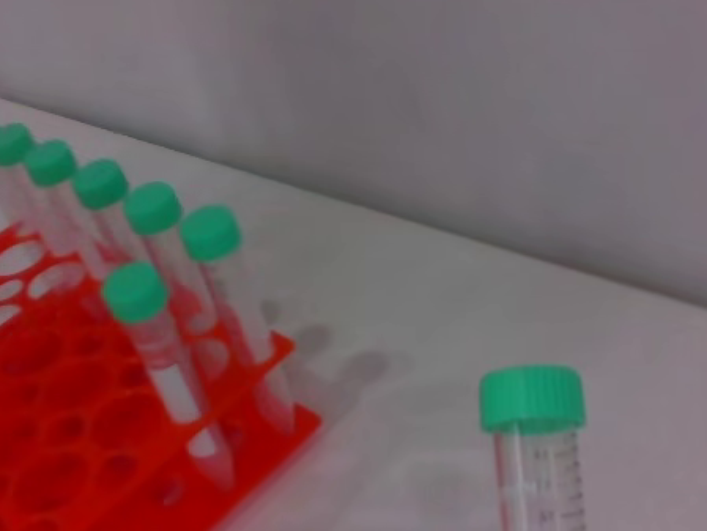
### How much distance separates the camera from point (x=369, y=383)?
Point (x=369, y=383) sits about 44.3 cm away.

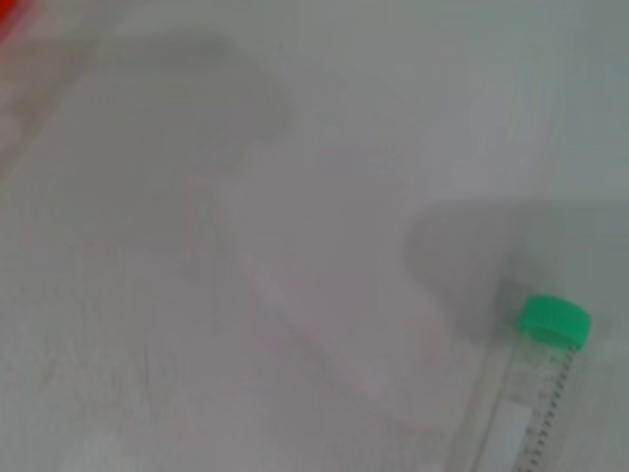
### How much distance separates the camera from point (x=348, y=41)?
Point (x=348, y=41) sits about 26.4 cm away.

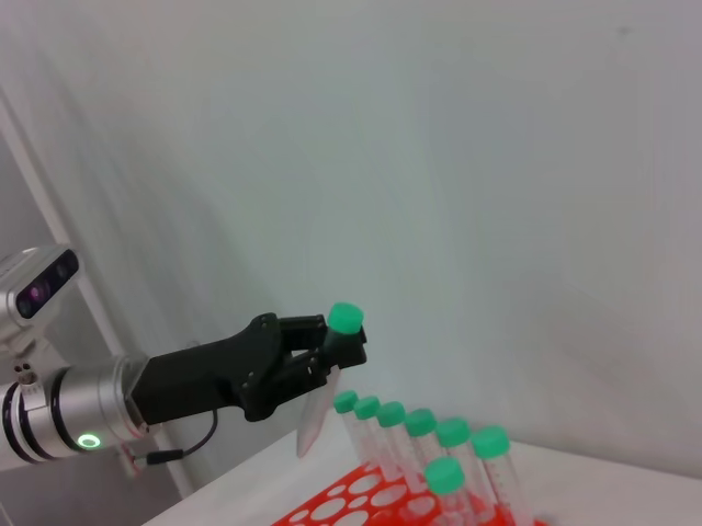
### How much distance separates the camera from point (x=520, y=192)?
Point (x=520, y=192) sits about 53.2 cm away.

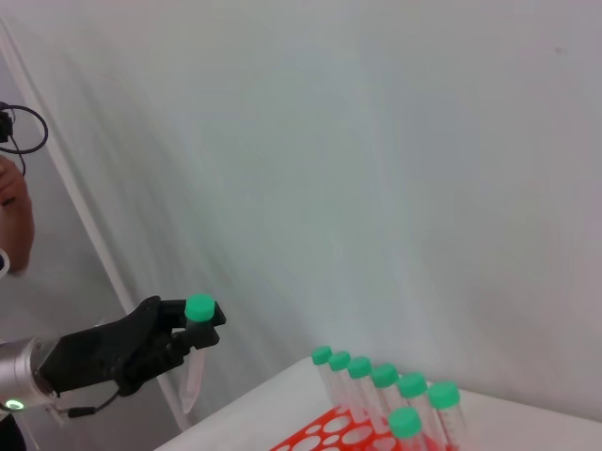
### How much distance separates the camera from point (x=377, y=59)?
Point (x=377, y=59) sits about 57.9 cm away.

